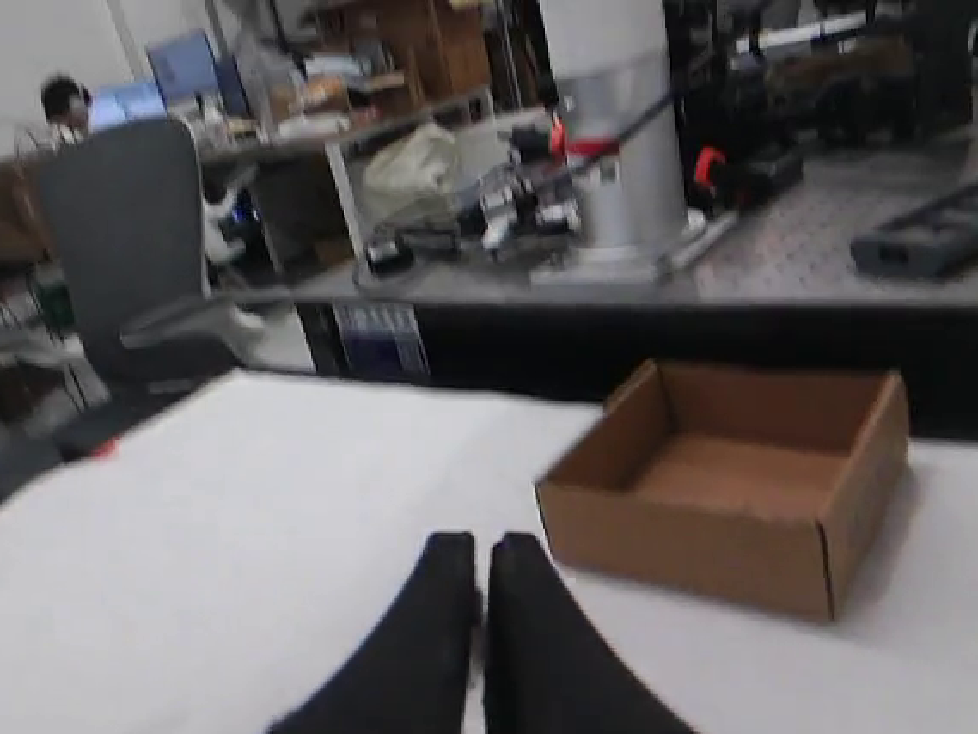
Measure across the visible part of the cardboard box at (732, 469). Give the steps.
Actual size ≈ 16.9 cm
Opposite edges: (584, 436), (886, 504)
Apparent size = √((886 − 584)² + (504 − 436)²) = 310 px
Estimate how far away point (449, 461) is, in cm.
71.1
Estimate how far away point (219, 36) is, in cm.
308.8
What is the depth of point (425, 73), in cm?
279.4
